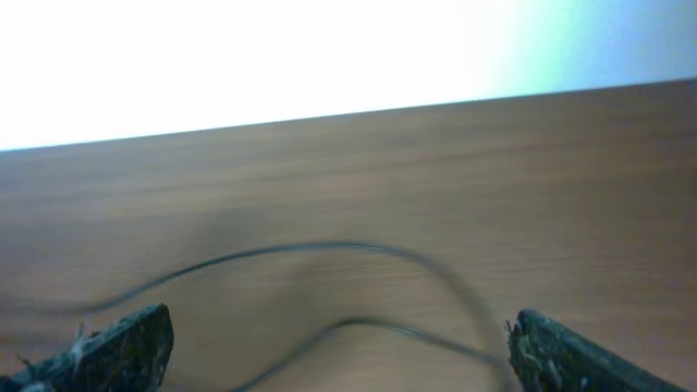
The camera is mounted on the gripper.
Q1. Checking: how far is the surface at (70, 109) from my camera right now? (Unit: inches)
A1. Close to 17.8 in.

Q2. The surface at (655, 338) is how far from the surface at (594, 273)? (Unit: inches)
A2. Roughly 2.1 in in a straight line.

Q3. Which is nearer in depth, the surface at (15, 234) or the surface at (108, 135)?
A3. the surface at (15, 234)

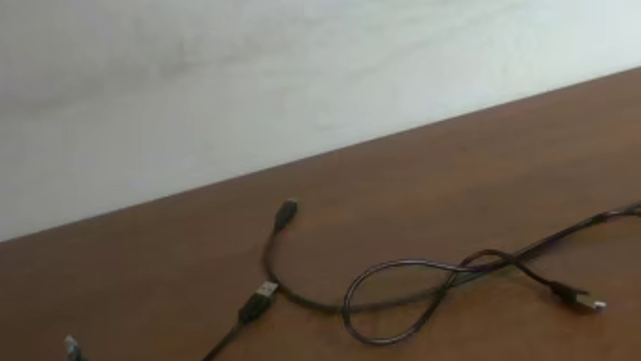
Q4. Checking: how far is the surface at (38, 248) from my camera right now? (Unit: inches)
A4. Close to 25.2 in.

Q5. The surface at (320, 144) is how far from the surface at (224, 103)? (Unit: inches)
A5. Roughly 4.0 in in a straight line.

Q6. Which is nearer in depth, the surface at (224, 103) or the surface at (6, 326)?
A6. the surface at (6, 326)

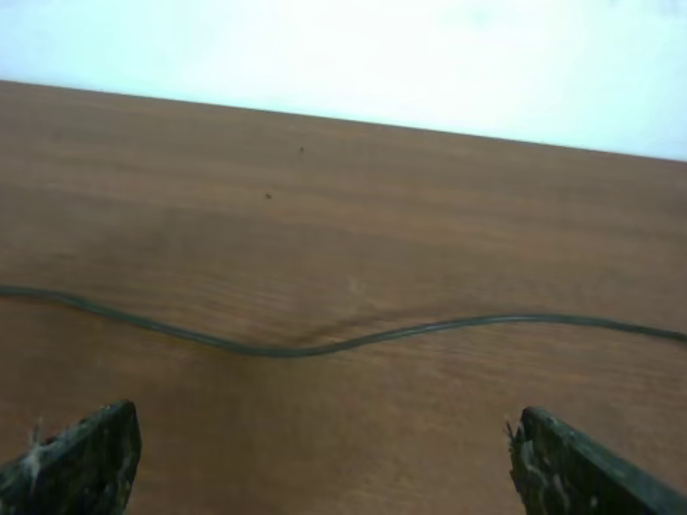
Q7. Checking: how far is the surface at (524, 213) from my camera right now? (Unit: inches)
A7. Close to 13.6 in.

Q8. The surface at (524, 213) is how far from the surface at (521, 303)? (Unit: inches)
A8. Roughly 3.5 in in a straight line.

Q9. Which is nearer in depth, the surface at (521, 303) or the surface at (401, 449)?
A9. the surface at (401, 449)

